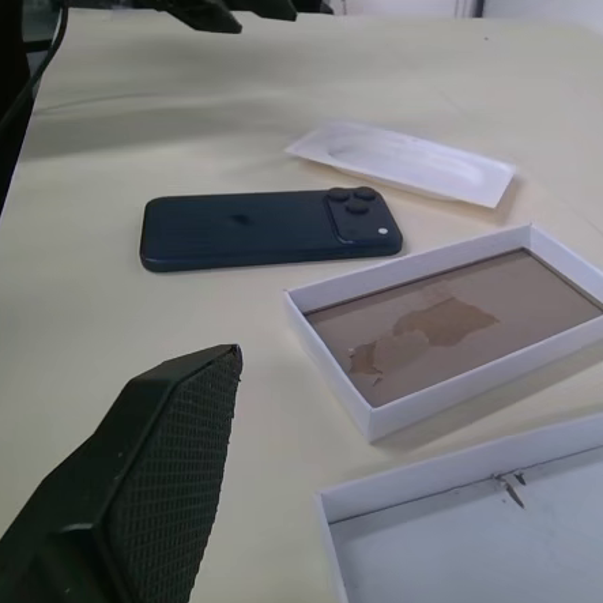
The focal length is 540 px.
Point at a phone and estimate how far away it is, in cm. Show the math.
Position in the image: (196, 232)
Edge pixels: (142, 236), (394, 219)
Apparent span = sqrt((394 - 142)**2 + (236 - 219)**2) = 253 px
Actual span ~ 15.7 cm
Depth = focal length * actual span / apparent span = 540 * 15.7 / 253 = 33.5 cm
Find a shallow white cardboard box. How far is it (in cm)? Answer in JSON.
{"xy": [377, 421], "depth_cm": 22.5}
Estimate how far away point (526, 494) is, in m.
0.210
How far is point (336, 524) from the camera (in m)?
0.197
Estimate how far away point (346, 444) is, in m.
0.226
